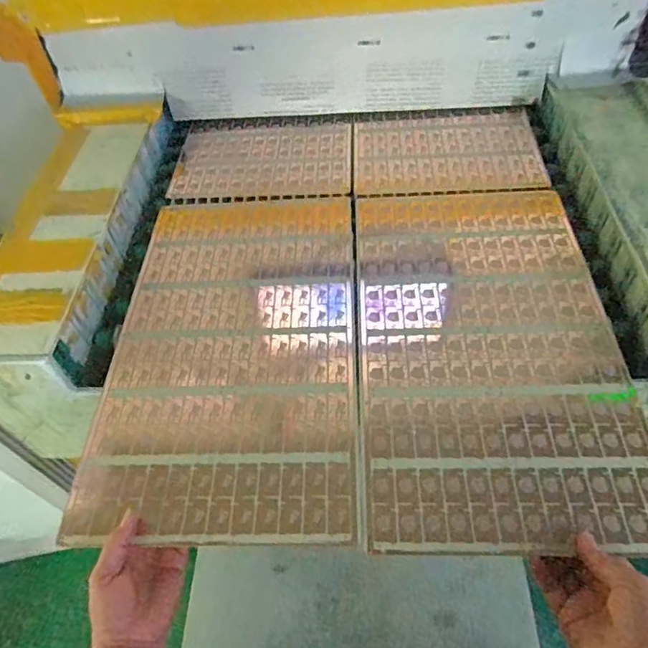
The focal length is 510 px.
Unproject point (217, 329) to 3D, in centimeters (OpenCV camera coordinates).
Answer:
(-13.9, 0.7, 66.6)

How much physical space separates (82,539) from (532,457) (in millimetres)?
470

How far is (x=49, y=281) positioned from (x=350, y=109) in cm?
61.0

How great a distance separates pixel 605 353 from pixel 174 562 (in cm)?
53.9

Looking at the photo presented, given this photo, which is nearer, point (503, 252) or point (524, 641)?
point (503, 252)

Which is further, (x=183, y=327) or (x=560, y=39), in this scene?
(x=560, y=39)

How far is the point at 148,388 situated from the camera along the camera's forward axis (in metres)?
0.610

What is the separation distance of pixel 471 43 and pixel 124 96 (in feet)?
2.052

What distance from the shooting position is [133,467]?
55.0 centimetres

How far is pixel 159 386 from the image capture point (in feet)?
2.010

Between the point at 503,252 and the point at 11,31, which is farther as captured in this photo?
the point at 11,31

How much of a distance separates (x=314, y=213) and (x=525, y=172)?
35.5 centimetres

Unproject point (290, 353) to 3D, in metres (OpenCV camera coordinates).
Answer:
(-0.042, 0.036, 0.637)

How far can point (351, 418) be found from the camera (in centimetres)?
57.5

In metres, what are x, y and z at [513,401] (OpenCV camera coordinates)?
(0.214, 0.088, 0.576)

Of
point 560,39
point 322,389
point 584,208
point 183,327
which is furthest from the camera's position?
point 560,39

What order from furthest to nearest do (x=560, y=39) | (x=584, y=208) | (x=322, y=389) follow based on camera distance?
(x=560, y=39), (x=584, y=208), (x=322, y=389)

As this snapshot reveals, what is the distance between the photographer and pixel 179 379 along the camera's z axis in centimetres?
61.9

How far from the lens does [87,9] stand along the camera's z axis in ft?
2.770

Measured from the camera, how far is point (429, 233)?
75.6 centimetres

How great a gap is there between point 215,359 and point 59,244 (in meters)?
0.286

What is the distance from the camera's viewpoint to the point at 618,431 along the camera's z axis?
1.809ft

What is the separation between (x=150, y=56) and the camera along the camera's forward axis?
2.960 ft
